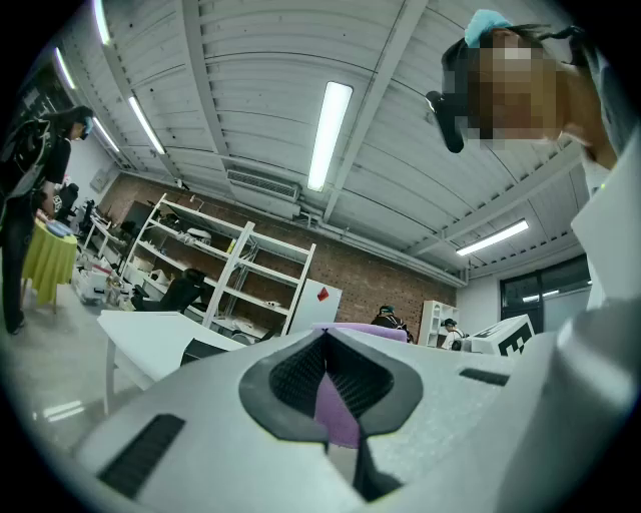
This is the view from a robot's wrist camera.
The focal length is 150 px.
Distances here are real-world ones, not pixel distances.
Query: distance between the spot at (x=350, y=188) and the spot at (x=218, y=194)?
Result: approximately 268 cm
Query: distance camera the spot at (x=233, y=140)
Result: approximately 177 cm
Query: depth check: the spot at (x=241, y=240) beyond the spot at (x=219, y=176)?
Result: no
